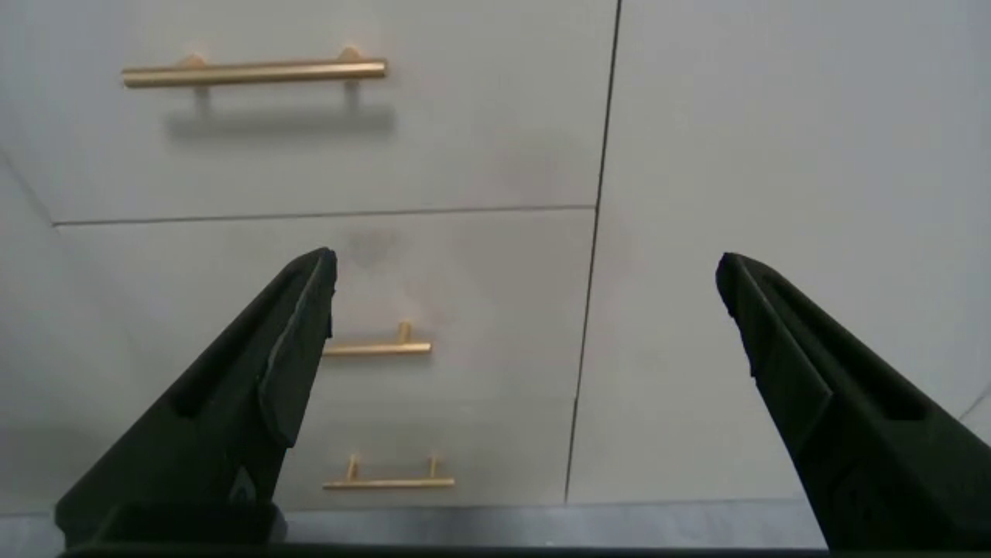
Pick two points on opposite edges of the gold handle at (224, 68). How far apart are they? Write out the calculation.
Actual size ~ 13.9 cm
Edges: (121, 73), (385, 62)
Apparent size = sqrt((385 - 121)**2 + (73 - 62)**2) = 264 px
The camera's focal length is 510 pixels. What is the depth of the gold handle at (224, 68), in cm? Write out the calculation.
Depth = focal length * actual size / apparent size = 510 * 13.9 / 264 = 26.9 cm
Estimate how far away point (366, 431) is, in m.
0.539
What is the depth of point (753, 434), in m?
0.580
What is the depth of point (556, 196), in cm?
35.8
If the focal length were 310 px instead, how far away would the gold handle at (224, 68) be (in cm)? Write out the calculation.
Depth = focal length * actual size / apparent size = 310 * 13.9 / 264 = 16.3 cm
